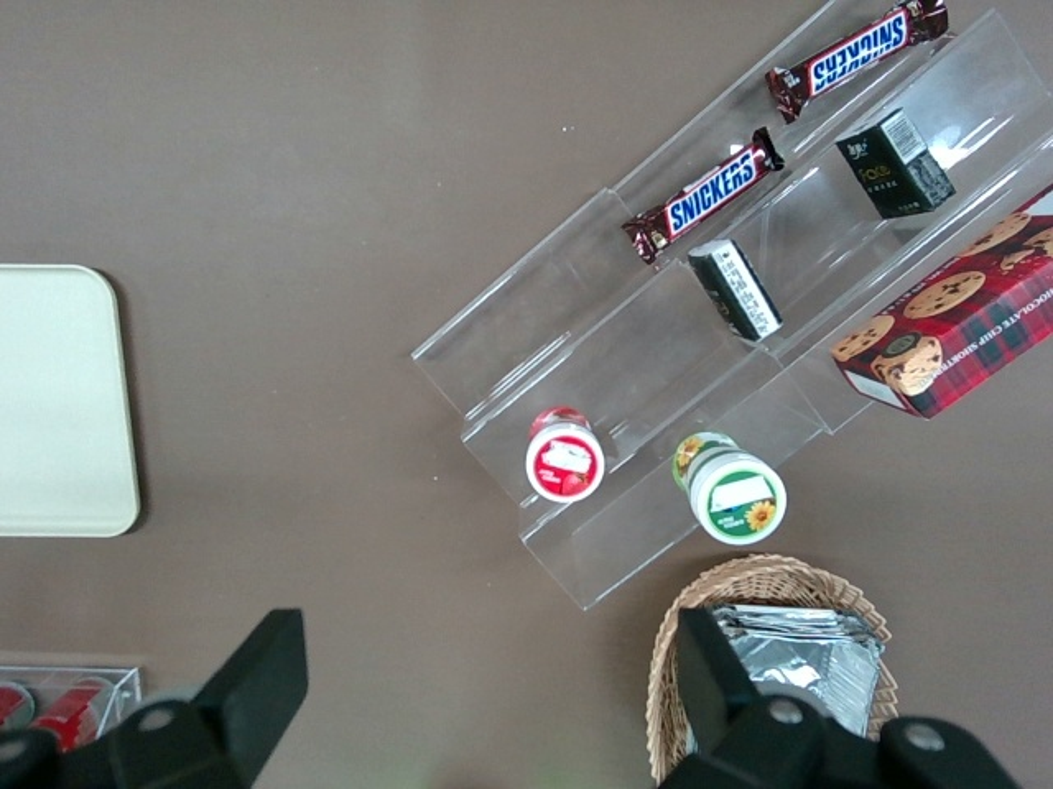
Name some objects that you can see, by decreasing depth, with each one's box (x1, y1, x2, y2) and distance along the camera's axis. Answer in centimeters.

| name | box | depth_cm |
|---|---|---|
| wicker basket | [647, 554, 897, 782] | 62.2 |
| silver foil packet | [711, 605, 884, 736] | 57.6 |
| chocolate bar | [622, 128, 785, 263] | 51.4 |
| chocolate bar | [688, 240, 782, 342] | 42.3 |
| red can | [525, 406, 605, 503] | 39.8 |
| white tub with green lid label | [673, 432, 786, 546] | 37.1 |

